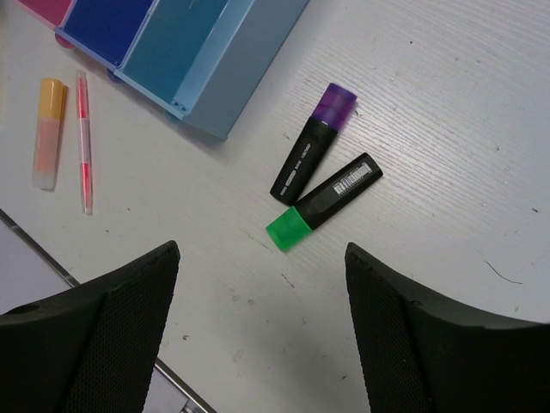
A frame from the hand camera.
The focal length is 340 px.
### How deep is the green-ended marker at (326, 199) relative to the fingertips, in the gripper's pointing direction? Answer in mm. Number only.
98

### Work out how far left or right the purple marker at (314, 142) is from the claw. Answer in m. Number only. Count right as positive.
0.038

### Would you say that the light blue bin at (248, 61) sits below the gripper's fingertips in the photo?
no

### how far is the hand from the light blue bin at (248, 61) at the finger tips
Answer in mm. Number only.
184

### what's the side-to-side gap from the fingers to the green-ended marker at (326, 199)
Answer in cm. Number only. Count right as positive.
4.7

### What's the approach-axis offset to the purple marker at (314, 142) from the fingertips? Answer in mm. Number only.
136

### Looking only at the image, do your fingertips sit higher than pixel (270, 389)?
yes

